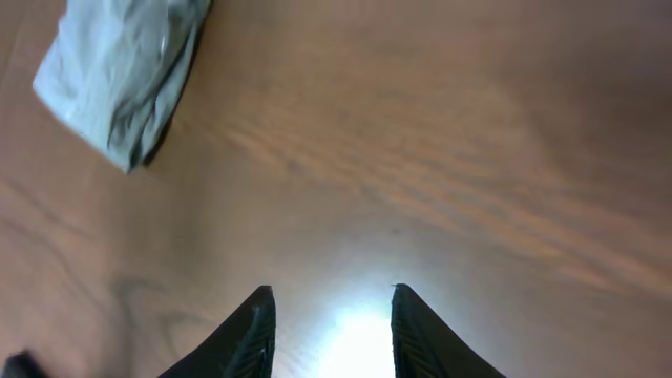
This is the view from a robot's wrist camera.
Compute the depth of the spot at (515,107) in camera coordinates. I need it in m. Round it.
It's 0.27 meters away.

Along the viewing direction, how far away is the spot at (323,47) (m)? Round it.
I'd estimate 0.35 meters.

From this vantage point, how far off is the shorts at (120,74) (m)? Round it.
It's about 0.41 meters away.

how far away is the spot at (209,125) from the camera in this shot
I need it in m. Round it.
The spot at (209,125) sits about 0.40 meters away.

